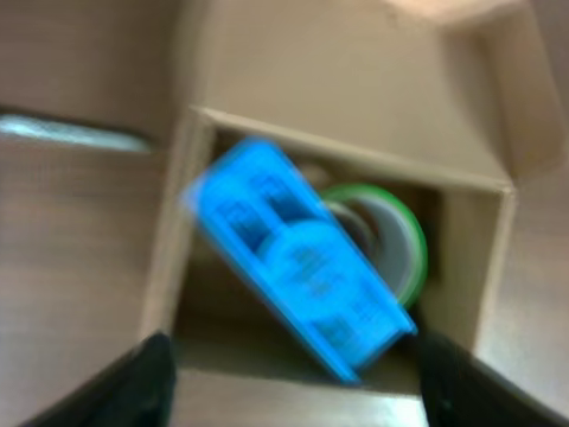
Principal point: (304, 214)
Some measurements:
### Using the camera's axis convention (x right, y up, z forward), give the vector in centimeters that goes from the gripper's fingertips to the green tape roll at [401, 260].
(6.6, 0.3, 16.2)

